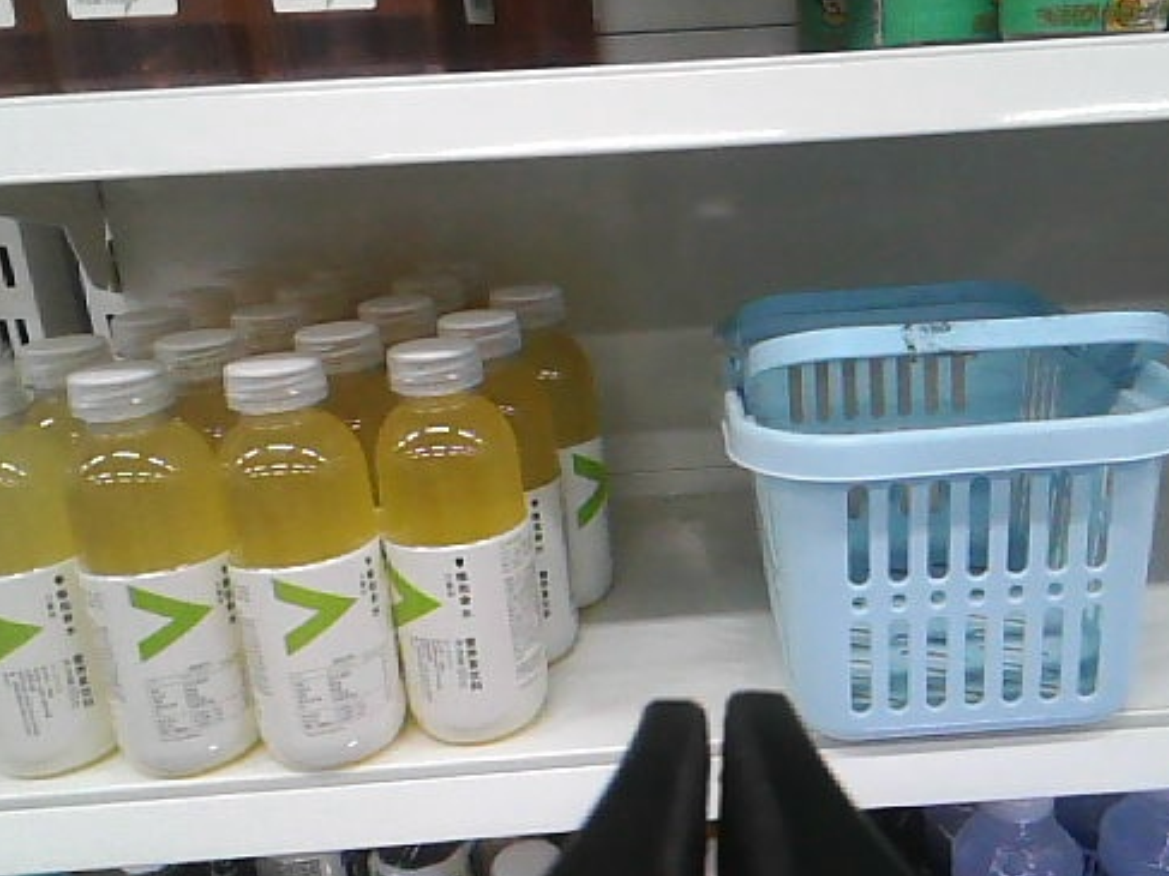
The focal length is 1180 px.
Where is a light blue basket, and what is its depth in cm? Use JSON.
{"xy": [961, 471], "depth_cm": 46.8}
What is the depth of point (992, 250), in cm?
82.4
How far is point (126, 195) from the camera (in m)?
0.78
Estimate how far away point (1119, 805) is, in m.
0.68
